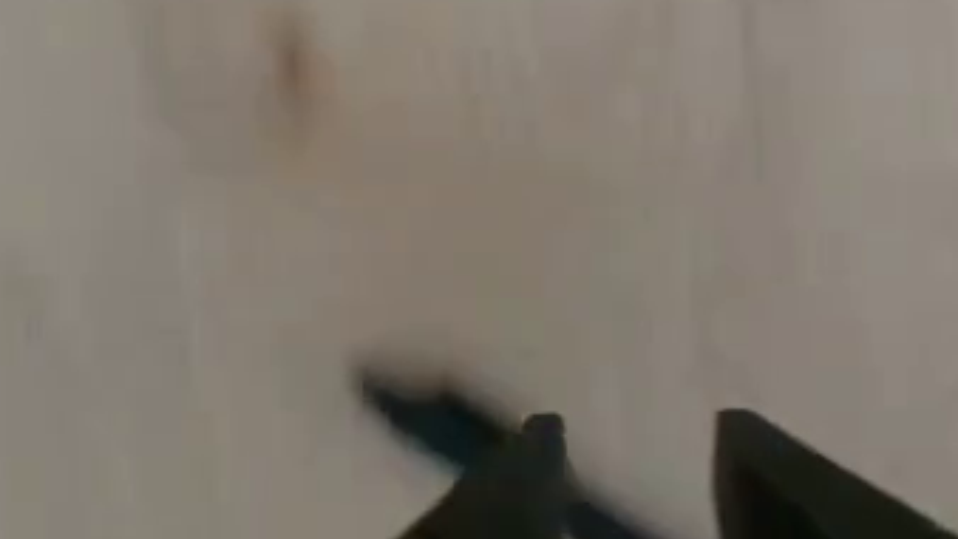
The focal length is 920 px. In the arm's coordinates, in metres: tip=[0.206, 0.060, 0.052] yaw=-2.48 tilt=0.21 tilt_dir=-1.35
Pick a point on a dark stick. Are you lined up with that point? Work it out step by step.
Dark stick: pixel (460, 435)
Where the gripper would land: (574, 334)
Error right in the picture ~ -0.022 m
Error up in the picture ~ -0.018 m
Picture right, in the arm's axes = (cos(yaw), sin(yaw)) = (cos(-2.48), sin(-2.48)) = (-0.789, -0.614)
Picture up, in the arm's axes = (-sin(yaw), cos(yaw)) = (0.614, -0.789)
Move = error right * picture right + error up * picture up = -0.022 * (-0.789, -0.614) + (-0.018) * (0.614, -0.789) = (0.006, 0.028) m
Target = tip + move = (0.206, 0.060) + (0.006, 0.028) = (0.212, 0.088) m
Distance to move = sqrt(0.006**2 + 0.028**2) = 0.029 m
Lined up (within 0.02 m)? 0.029 >= 0.02, so no
